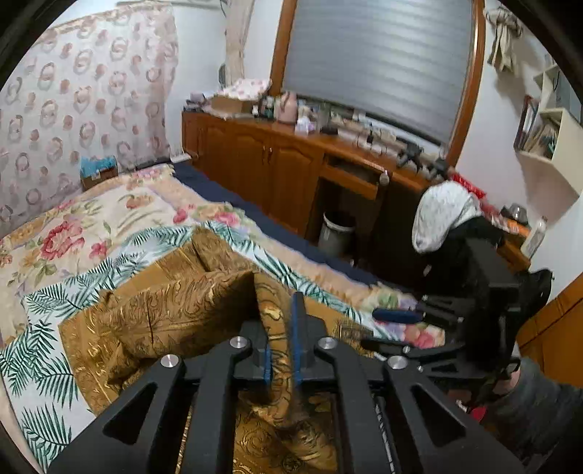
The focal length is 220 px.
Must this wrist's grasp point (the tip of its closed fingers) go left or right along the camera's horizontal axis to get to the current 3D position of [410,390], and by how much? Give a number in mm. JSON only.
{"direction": "right", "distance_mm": 40}

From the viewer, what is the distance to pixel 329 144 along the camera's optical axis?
119.3 cm

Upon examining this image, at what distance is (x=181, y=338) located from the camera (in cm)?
12.6

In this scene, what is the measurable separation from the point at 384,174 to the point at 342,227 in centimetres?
81.1

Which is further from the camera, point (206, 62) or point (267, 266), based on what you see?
point (206, 62)

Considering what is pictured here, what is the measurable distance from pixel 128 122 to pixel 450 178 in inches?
92.87

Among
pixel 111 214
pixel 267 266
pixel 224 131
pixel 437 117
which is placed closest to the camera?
pixel 267 266

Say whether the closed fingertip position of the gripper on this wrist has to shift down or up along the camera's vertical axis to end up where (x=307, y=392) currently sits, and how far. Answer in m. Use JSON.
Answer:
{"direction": "down", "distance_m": 0.018}

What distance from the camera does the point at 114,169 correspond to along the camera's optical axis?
1.29m

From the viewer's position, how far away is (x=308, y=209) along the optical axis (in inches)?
55.29

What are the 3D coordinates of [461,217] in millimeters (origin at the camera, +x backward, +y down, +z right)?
(-465, -75, 474)

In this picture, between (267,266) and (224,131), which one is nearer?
(267,266)

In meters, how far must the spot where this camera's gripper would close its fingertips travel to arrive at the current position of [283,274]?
0.23

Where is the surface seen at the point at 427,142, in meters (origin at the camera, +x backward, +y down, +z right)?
(-1.167, -0.690, 0.946)

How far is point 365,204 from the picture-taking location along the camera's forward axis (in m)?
1.36

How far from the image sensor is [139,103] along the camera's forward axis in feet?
4.24

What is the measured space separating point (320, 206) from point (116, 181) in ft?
4.30

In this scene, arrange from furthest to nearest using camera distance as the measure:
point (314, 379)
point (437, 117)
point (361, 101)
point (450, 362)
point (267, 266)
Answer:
point (361, 101)
point (437, 117)
point (267, 266)
point (450, 362)
point (314, 379)

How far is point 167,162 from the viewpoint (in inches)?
68.43

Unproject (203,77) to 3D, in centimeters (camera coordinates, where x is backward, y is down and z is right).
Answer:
(-162.5, -162.9, -78.6)

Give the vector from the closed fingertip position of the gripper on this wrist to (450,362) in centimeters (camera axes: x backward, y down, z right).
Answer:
(-1.7, 7.5, 15.5)

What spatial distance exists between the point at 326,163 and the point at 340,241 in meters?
0.53

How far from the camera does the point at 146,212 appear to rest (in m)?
0.87

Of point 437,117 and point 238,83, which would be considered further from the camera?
point 238,83

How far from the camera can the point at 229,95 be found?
1437 millimetres

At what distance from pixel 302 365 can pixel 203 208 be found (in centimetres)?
97.1

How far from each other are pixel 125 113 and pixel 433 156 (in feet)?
7.53
